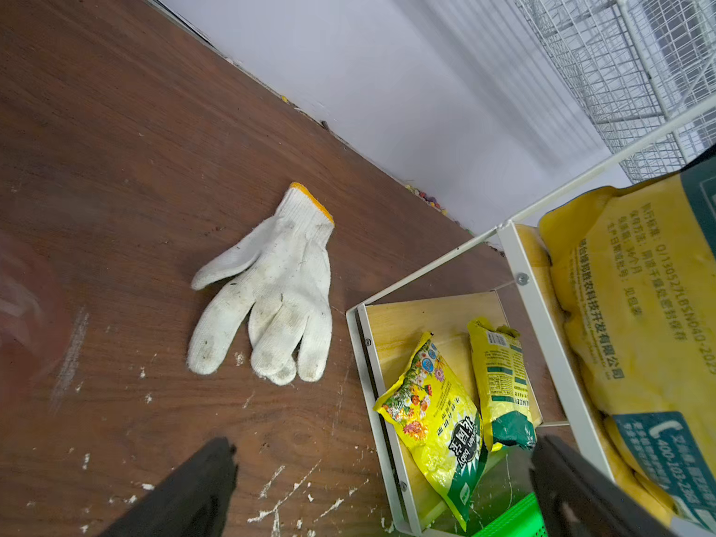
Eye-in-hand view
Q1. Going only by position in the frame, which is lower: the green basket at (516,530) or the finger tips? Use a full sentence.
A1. The green basket at (516,530) is lower in the frame.

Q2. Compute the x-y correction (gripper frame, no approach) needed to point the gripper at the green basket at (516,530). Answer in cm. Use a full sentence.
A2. To center the green basket at (516,530) on the tool axis, the gripper moves 12.5 cm right and 23.5 cm down.

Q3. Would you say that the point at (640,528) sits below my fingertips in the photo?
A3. Yes.

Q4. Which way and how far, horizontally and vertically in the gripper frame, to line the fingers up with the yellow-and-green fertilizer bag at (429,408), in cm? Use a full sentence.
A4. To line the gripper up with the yellow-and-green fertilizer bag at (429,408) in its own frame, it should move 4.8 cm right and 15.1 cm down.

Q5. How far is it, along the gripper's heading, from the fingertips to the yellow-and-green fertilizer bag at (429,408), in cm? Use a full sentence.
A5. To be level with the yellow-and-green fertilizer bag at (429,408), the gripper must still advance 14.9 cm.

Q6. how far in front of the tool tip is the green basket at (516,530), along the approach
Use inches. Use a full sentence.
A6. Moving straight along its axis, the tool tip reaches the level of the green basket at (516,530) after 3.7 in.

